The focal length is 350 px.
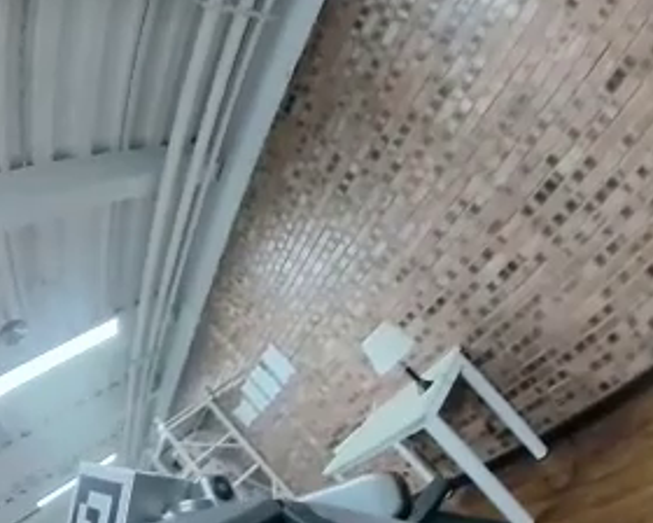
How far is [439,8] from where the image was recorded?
1.41m

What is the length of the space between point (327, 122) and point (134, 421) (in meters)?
4.27

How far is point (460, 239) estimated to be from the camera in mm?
1644

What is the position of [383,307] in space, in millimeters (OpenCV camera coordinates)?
(324, 252, 1970)

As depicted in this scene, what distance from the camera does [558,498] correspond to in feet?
3.87

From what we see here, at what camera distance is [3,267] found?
171.7 centimetres

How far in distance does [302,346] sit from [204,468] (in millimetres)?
1918

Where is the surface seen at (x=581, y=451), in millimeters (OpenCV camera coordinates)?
(1209, 821, 1313)

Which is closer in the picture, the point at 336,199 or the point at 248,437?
the point at 336,199

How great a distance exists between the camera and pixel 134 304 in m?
3.16

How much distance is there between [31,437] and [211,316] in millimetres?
2825

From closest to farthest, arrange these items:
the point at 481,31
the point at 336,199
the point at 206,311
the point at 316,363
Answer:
the point at 481,31, the point at 336,199, the point at 316,363, the point at 206,311

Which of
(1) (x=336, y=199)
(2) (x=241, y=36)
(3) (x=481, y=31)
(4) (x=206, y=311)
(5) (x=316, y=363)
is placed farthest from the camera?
(4) (x=206, y=311)

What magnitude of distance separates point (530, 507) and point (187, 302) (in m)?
2.96

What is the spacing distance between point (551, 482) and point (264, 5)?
2.63 meters

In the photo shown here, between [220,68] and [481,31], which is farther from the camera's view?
[220,68]

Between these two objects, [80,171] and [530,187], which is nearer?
[530,187]

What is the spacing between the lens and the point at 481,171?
1.52 meters

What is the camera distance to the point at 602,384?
1.38 meters

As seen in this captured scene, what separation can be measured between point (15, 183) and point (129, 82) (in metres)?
0.84

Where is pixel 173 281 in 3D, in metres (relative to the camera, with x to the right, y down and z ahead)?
(-1.227, 0.140, 2.662)

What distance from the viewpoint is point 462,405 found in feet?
5.90

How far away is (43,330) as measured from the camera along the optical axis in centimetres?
231.3
